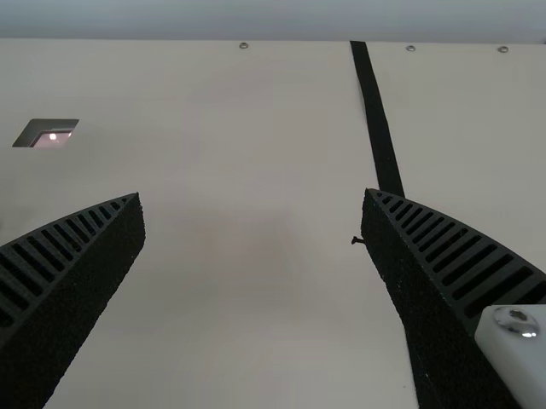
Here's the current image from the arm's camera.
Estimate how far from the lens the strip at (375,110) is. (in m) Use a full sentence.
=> The camera is separated from the strip at (375,110) by 0.420 m.
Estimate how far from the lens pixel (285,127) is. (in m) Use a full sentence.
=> The camera is separated from pixel (285,127) by 0.404 m.
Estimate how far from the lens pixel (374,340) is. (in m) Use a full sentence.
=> The camera is separated from pixel (374,340) by 0.256 m.
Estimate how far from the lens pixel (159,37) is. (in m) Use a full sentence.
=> The camera is separated from pixel (159,37) by 0.573 m.
